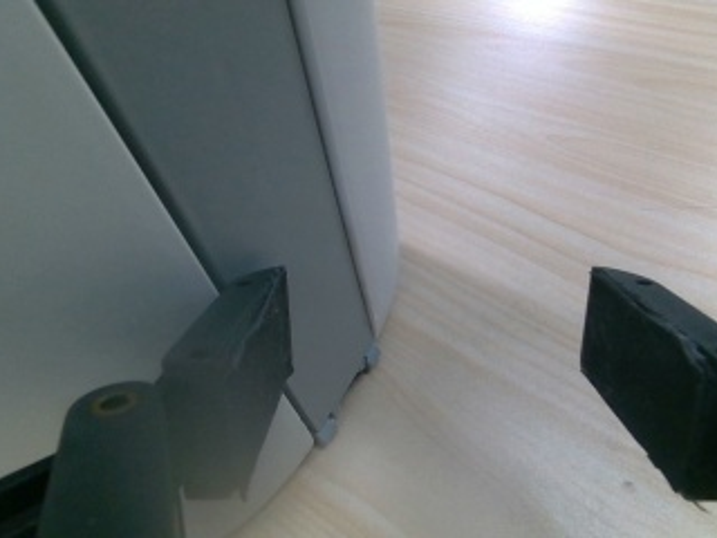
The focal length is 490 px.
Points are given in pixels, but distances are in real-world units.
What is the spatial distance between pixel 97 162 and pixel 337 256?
2.95 inches

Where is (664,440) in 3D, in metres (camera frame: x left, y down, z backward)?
(-0.050, 0.028, -0.075)

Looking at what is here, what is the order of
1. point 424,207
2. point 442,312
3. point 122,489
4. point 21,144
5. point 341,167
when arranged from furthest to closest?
point 424,207 > point 442,312 > point 341,167 > point 21,144 > point 122,489

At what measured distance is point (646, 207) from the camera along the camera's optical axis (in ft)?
0.676

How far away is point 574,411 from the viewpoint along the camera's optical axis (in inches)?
6.27

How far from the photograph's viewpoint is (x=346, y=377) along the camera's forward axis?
17.0 cm

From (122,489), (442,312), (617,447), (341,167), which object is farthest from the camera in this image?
(442,312)

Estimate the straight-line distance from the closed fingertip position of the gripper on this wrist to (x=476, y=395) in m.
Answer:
0.073

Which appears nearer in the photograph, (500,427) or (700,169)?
(500,427)

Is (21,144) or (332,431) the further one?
(332,431)

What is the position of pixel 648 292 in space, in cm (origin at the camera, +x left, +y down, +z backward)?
(-5.3, 0.4, -8.4)

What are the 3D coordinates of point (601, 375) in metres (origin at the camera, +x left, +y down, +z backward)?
(-0.049, 0.021, -0.094)

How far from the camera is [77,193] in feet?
0.247

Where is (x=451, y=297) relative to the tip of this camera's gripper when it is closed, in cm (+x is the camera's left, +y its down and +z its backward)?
(-2.1, 0.5, -8.4)

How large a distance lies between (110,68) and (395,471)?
0.455 ft

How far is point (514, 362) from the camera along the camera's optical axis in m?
0.174

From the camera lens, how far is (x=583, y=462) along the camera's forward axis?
0.149 m

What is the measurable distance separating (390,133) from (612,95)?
0.407ft

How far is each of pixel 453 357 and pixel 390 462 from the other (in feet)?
0.144

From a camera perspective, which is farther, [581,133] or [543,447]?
[581,133]

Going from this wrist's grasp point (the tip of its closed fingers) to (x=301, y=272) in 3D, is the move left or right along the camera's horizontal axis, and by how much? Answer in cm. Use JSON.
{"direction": "left", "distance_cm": 3.0}

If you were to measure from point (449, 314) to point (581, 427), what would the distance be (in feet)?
0.202

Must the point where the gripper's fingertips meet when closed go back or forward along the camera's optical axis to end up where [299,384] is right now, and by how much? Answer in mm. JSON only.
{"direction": "forward", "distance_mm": 21}

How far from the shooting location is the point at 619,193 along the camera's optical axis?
0.699ft

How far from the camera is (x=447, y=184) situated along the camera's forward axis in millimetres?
234

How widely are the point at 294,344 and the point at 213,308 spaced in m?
0.043

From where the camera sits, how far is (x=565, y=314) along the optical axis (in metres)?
0.181
